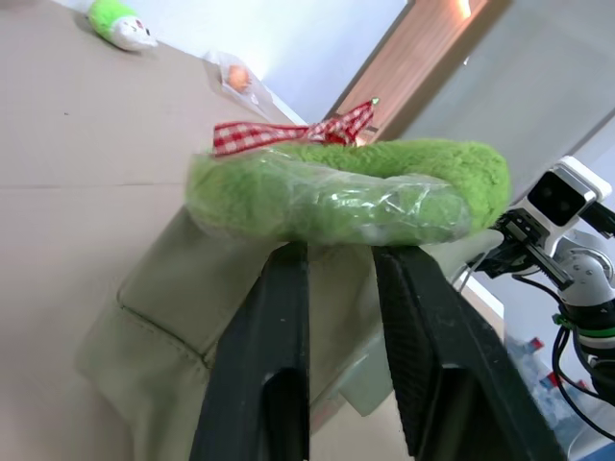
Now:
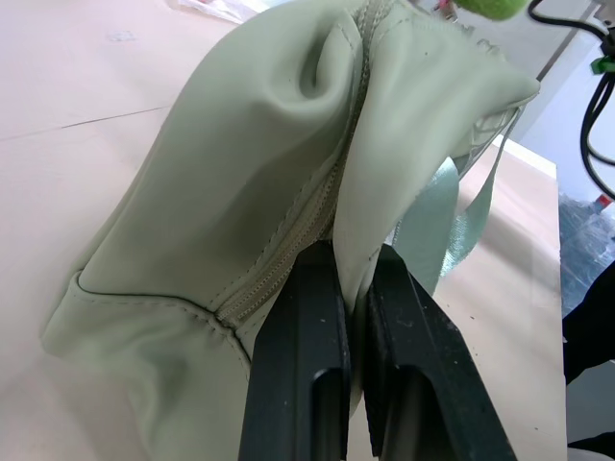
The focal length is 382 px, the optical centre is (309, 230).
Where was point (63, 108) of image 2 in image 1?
[115, 161]
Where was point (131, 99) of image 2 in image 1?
[168, 166]
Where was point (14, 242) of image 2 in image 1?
[64, 271]
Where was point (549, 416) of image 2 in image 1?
out of view
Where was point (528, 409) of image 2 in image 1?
out of view
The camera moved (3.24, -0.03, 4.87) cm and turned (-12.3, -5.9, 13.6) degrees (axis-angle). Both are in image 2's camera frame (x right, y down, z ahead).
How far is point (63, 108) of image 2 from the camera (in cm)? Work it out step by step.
In image 1: (115, 161)
Lens distortion: small
With the camera's turn undone = (115, 161) rotated by (12.3, 5.9, -13.6) degrees = (134, 122)
Disparity in x = 134 − 63 = 71 px
Pixels from centre = 134 − 309 = -175 px
Depth = (focal length × move right − pixels from centre × move ahead) ÷ disparity = (382 × 3.24 − (-175) × 4.87) ÷ 71 = (1237.68 − (-852.25)) ÷ 71 = 2089.93 ÷ 71 = 29.4 cm
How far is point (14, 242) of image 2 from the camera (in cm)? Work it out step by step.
In image 1: (64, 271)
Lens distortion: too large to triangulate
Depth ≈ 19.0 cm
